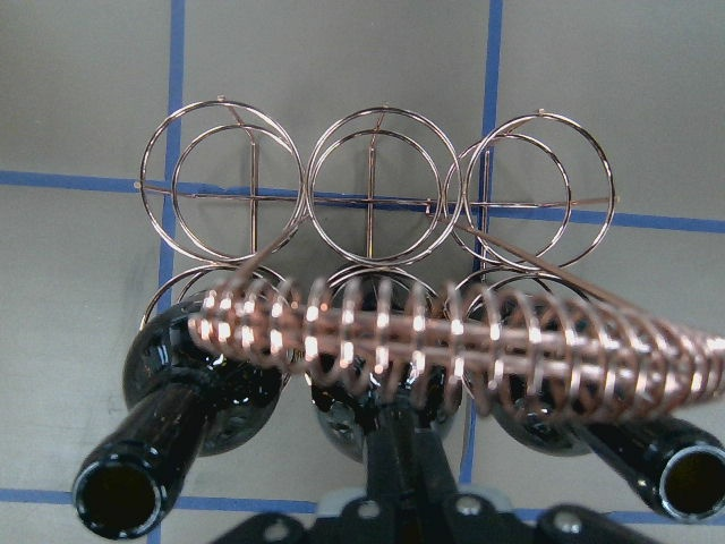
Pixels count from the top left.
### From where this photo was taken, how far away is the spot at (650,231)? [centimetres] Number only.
41.5

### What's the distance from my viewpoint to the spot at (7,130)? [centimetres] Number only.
38.2

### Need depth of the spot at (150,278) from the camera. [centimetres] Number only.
39.4

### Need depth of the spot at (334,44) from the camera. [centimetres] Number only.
39.3

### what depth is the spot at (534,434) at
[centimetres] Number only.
24.7

